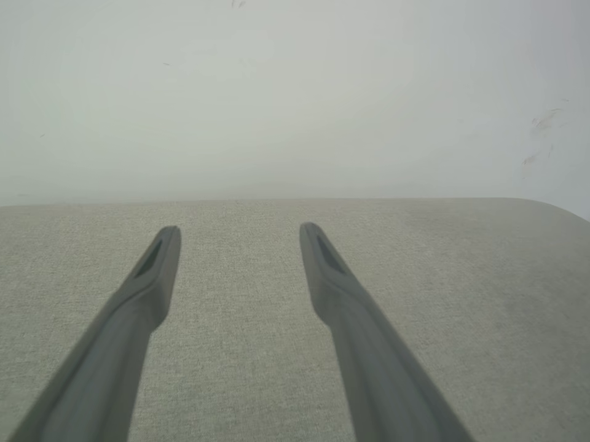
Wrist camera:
closer to camera: the point at [217, 374] or the point at [32, 67]?
a. the point at [217, 374]
b. the point at [32, 67]
a
closer to camera: the point at [81, 45] or the point at [369, 103]?
a. the point at [81, 45]
b. the point at [369, 103]
a
closer to camera: the point at [176, 124] or the point at [453, 131]?
a. the point at [176, 124]
b. the point at [453, 131]
a
What distance separates the point at [217, 367] from the camera?
a. 0.39 m
b. 0.21 m
b
Compute the norm of the vector from the point at [81, 45] to the point at [217, 374].
a. 0.79 m
b. 0.31 m
c. 0.49 m
d. 0.19 m
c
Judging from the image, how far is the point at [32, 67] from the point at [369, 103]?
a. 0.57 m
b. 0.37 m
c. 0.87 m
d. 0.24 m
a
